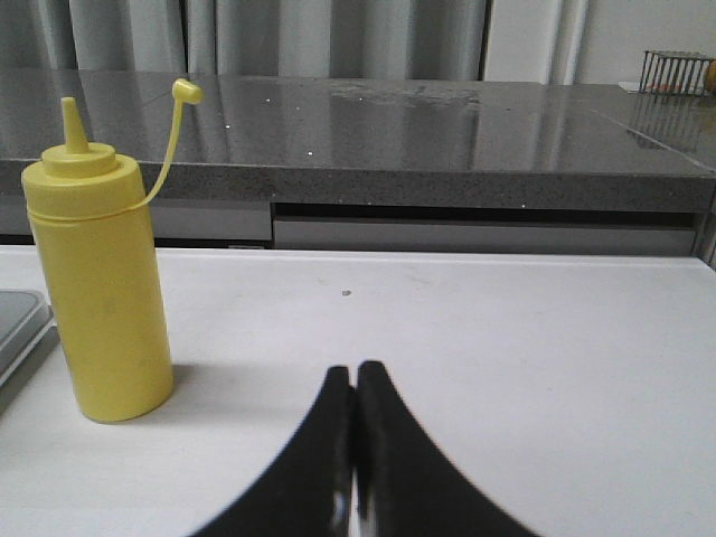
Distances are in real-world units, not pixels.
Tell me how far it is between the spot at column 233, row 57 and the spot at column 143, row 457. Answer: 92.9 cm.
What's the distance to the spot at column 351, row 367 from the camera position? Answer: 41.9 cm.
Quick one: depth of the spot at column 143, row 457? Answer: 33.5 cm.
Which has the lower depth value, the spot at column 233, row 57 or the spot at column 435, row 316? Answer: The spot at column 435, row 316.
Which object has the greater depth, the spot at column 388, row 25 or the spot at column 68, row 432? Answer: The spot at column 388, row 25.
